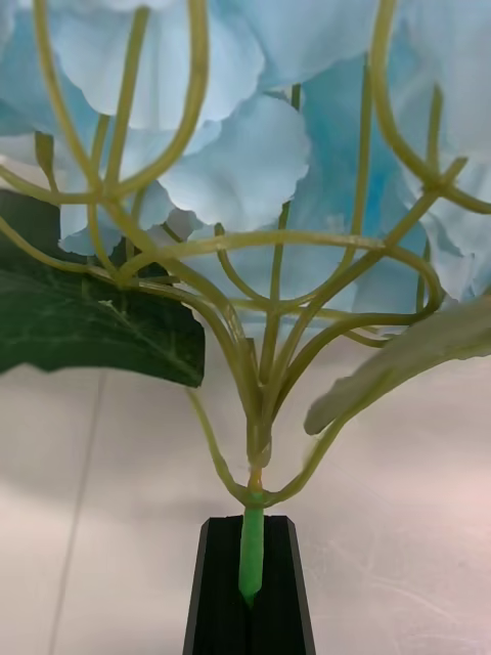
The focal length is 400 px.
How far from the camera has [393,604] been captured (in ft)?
0.38

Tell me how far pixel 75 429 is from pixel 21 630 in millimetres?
57

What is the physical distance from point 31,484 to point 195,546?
0.161 ft

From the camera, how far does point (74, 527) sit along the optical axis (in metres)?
0.11

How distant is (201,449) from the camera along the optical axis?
11.3cm

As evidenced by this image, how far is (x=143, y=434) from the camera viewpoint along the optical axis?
0.11 metres

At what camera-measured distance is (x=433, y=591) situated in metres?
0.12

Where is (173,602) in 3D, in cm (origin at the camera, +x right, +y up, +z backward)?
(-1.9, -7.7, -11.2)

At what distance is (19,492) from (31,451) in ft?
0.04

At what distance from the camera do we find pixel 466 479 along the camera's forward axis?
117mm

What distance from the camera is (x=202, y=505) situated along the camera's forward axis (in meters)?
0.11

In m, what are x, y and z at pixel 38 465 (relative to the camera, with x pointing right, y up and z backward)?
(-0.056, -0.038, -0.111)

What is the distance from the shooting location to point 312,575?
114 millimetres

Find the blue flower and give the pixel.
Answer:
[256,205]

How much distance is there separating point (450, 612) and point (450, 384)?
6.7cm
